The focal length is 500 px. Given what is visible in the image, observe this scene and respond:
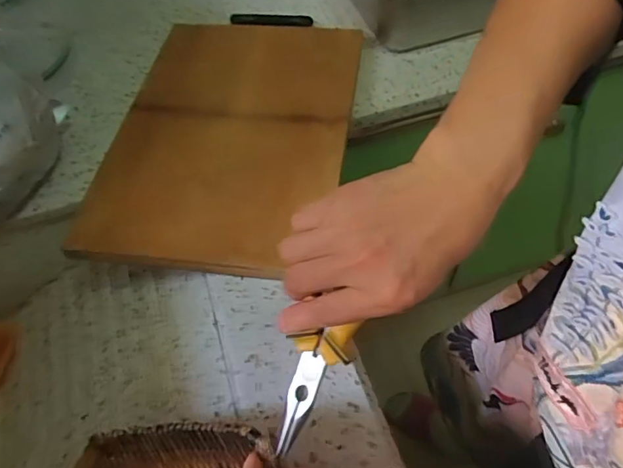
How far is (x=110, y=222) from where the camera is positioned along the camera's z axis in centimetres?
52.1

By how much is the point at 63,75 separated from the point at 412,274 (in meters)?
0.614

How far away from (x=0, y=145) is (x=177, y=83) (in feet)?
0.729

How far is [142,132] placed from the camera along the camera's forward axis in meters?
0.598

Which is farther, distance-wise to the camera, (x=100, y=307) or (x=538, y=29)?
(x=100, y=307)

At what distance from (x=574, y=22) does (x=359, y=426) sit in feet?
1.077

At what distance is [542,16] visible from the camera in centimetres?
26.5

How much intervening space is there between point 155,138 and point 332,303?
1.305 feet

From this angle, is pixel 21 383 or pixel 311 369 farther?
pixel 21 383

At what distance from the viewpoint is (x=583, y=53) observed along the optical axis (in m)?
0.272

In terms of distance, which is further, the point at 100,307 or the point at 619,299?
the point at 100,307

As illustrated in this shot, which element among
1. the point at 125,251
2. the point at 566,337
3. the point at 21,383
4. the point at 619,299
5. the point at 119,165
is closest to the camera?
the point at 619,299

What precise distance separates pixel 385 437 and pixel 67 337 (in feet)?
1.381

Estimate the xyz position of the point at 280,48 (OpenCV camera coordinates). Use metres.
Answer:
(-0.042, -0.250, 0.668)

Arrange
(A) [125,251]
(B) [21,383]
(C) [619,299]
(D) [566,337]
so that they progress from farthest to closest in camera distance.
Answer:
1. (B) [21,383]
2. (A) [125,251]
3. (D) [566,337]
4. (C) [619,299]

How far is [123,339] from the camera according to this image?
1.835ft

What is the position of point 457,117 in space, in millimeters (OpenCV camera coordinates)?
(82, -66, 279)

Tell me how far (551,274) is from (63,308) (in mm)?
571

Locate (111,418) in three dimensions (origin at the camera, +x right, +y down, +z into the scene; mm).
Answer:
(-212, 195, 527)

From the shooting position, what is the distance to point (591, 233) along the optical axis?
0.262 m

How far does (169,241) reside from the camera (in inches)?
20.21

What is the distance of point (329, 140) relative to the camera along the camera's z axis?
0.577 m

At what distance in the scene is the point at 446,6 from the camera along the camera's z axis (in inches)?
24.95
